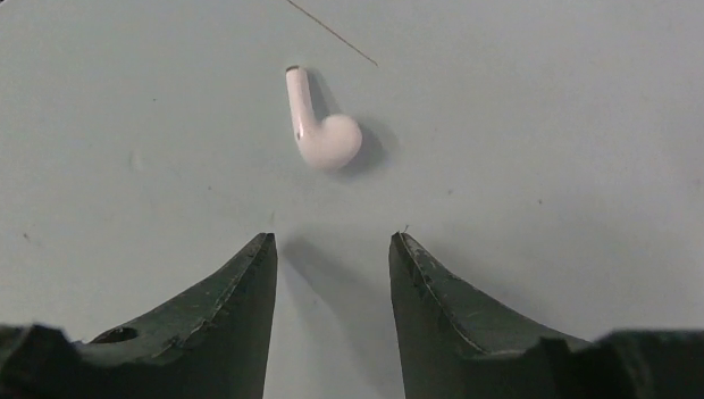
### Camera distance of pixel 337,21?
5.7 inches.

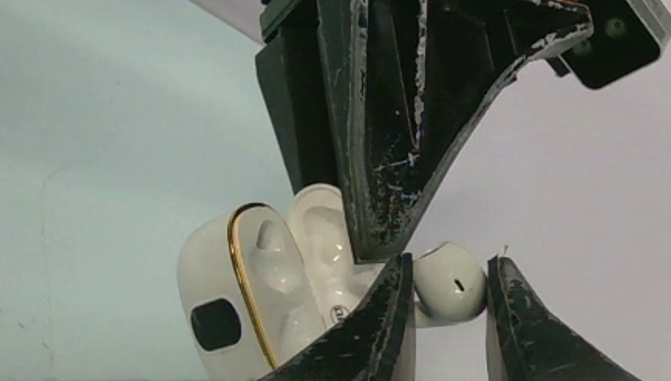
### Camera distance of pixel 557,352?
3.4 inches.

